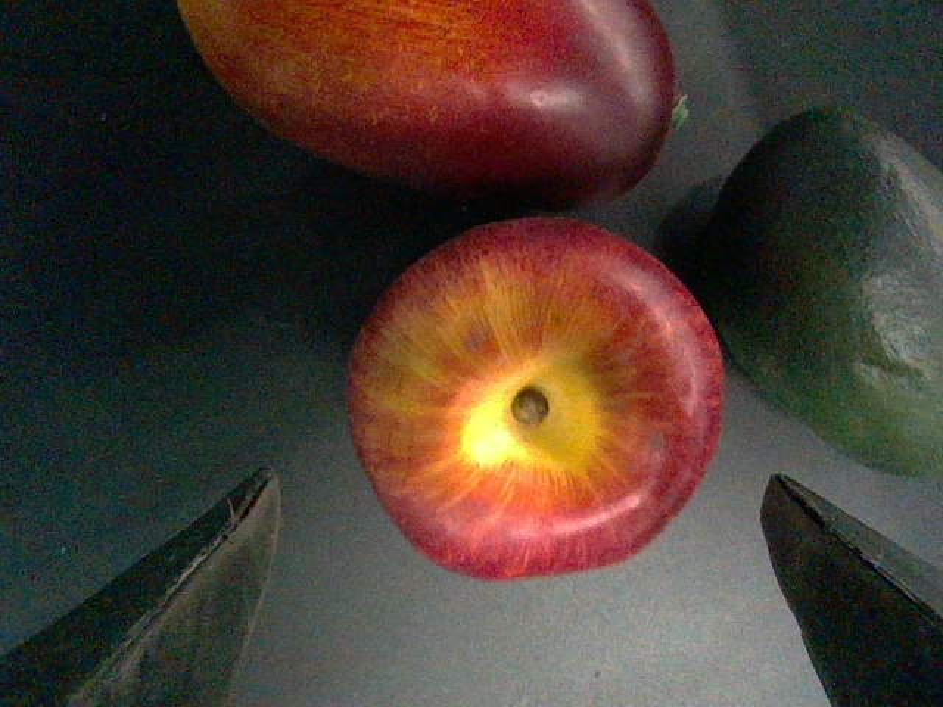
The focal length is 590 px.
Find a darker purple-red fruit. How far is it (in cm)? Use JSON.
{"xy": [444, 81], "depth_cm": 10.0}
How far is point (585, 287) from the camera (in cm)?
9.4
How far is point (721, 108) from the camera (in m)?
0.170
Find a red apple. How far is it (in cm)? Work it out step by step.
Location: (534, 395)
Edge pixels: (348, 398), (722, 398)
Span in pixels = 722 - 348 = 374 px
Actual span ≈ 6.5 cm
Depth = focal length · actual span / span in pixels = 590 · 6.5 / 374 = 10.3 cm
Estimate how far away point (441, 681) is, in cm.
16.7
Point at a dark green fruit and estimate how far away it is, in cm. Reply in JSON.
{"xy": [840, 282], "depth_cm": 11.7}
